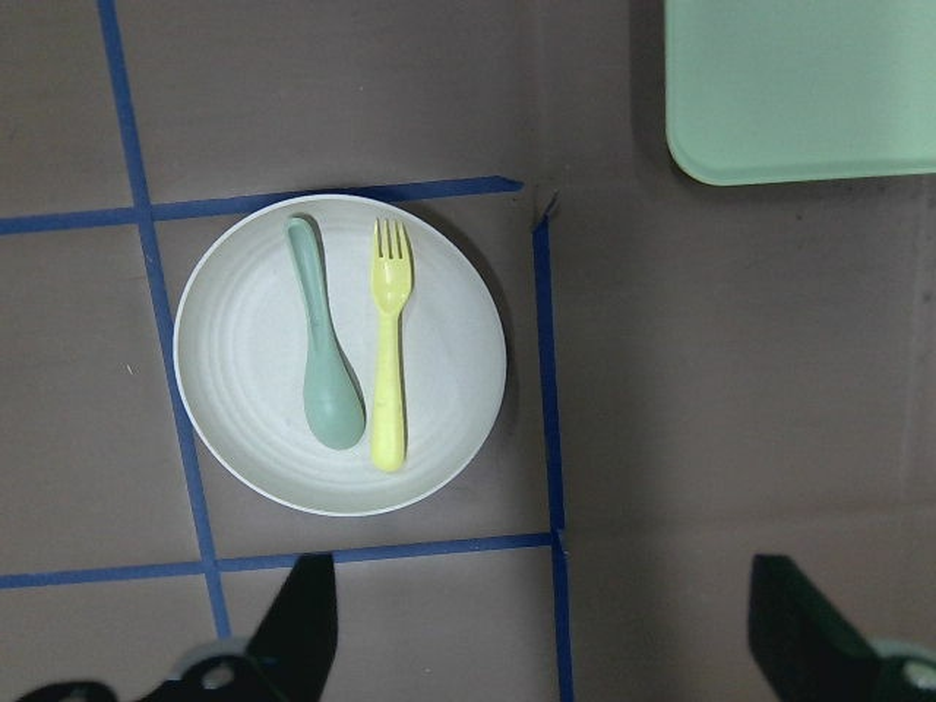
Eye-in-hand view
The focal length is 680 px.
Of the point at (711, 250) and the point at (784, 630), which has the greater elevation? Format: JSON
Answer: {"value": "point at (784, 630)"}
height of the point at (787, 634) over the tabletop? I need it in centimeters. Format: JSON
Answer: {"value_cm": 32.2}
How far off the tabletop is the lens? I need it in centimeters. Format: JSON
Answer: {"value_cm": 42.5}
